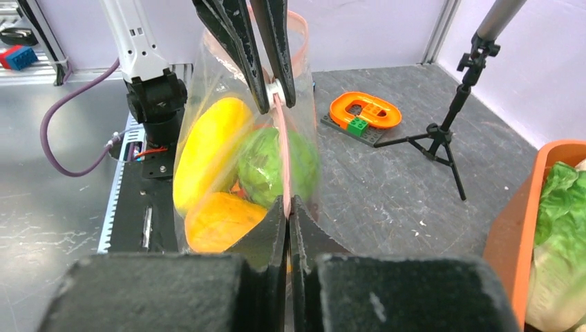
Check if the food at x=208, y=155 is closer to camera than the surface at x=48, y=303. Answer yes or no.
yes

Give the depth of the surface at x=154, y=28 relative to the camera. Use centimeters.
71.6

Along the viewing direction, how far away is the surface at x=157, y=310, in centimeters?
3.0

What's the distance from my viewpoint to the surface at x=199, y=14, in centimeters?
17.3

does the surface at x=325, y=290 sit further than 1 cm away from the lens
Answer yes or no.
yes

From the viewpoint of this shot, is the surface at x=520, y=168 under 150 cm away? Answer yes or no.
yes

